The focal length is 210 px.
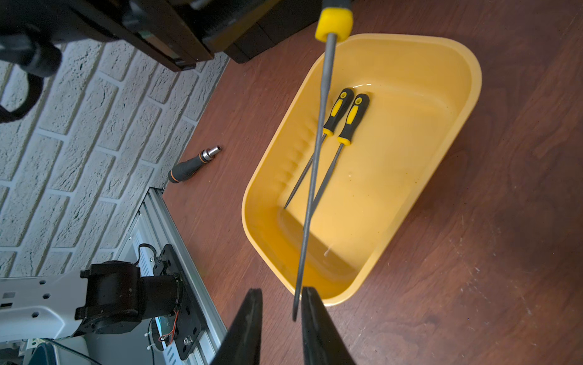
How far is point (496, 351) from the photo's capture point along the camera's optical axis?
167mm

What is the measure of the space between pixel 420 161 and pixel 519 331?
14.0cm

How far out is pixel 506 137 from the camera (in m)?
0.192

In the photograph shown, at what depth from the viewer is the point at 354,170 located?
25.8 cm

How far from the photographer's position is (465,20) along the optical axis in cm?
23.2

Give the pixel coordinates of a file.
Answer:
(313, 178)

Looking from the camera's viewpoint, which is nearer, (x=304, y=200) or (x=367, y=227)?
(x=367, y=227)

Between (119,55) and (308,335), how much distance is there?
0.557 metres

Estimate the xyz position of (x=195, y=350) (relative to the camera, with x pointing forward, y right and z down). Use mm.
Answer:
(333, -153, 250)

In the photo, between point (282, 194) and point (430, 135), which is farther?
point (282, 194)

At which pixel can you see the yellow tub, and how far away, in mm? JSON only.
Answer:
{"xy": [474, 93], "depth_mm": 159}

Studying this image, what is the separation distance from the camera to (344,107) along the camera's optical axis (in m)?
0.276

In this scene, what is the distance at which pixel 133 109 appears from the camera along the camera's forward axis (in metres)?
0.461

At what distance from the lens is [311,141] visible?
0.979 feet

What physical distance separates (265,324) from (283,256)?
0.541ft

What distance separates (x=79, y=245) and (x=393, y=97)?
0.753 metres

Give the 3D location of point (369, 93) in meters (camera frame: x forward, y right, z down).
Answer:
(0.271, 0.097, -0.104)

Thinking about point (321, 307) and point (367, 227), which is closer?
point (321, 307)

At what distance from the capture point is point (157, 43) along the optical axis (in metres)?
0.085
